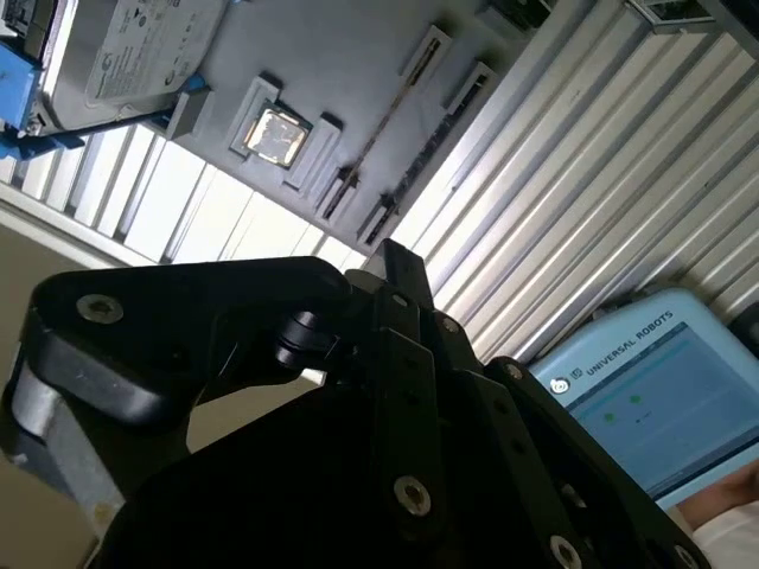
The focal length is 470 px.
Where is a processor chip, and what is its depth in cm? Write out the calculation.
Position in the image: (278, 135)
Opposite edges: (264, 159), (289, 114)
Size in pixels = sqrt((289 - 264)**2 + (159 - 114)**2) = 51 px
Actual size ~ 3.5 cm
Depth = focal length * actual size / size in pixels = 470 * 3.5 / 51 = 32.3 cm
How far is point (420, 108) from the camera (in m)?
0.32
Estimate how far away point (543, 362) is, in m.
0.39
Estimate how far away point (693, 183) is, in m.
0.35
